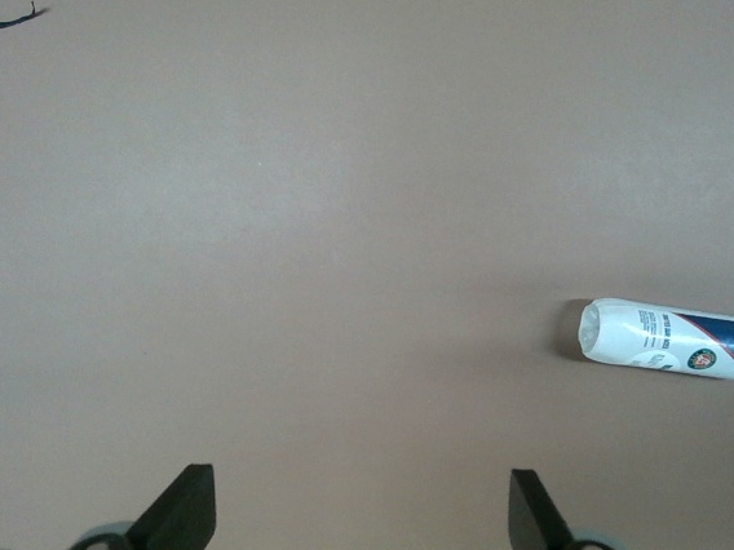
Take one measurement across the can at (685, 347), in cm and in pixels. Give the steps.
Physical span ≈ 7.0 cm
Endpoints: (682, 372), (690, 310)
Span in pixels = √((690 − 682)² + (372 − 310)²) = 63 px
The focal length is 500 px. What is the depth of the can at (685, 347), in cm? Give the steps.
Depth = focal length × physical span ÷ span in pixels = 500 × 7.0 ÷ 63 = 55.6 cm
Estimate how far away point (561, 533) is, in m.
0.116
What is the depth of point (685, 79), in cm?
57.5
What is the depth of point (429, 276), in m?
0.607
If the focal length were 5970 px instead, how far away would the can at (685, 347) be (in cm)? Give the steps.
Depth = focal length × physical span ÷ span in pixels = 5970 × 7.0 ÷ 63 = 663.3 cm
